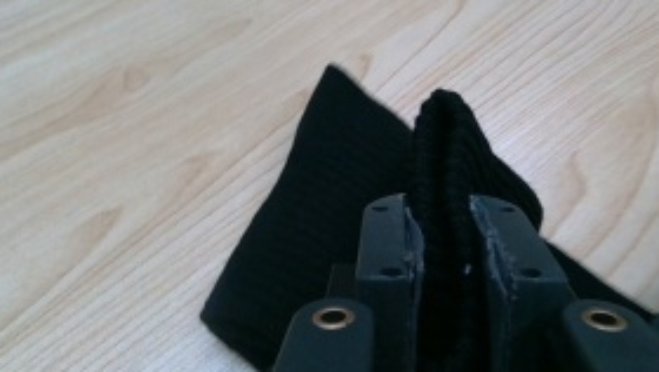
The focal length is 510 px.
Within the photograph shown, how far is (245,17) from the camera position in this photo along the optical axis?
0.815 ft

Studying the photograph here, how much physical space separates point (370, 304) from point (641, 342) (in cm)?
3.8

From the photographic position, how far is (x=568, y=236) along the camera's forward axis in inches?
6.28

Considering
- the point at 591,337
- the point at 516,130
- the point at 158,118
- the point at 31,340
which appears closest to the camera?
the point at 591,337

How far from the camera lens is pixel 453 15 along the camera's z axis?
9.33 inches

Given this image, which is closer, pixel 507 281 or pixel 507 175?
pixel 507 281

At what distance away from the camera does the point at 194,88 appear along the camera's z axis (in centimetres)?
22.1

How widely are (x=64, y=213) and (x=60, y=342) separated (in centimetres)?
4.9

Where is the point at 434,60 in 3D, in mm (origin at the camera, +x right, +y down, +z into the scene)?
(45, -54, 218)

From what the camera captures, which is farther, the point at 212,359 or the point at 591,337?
the point at 212,359

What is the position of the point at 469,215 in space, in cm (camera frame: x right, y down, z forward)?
(3.0, 0.6, 10.5)

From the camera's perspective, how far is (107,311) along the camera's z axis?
0.162 meters

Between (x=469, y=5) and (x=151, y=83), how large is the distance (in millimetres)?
147

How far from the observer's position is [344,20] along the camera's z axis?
24.1 cm

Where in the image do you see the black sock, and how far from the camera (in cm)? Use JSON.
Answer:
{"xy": [453, 163], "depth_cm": 11.9}

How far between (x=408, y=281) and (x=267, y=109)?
14.4 centimetres

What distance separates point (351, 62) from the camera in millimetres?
222

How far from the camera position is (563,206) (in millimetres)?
167
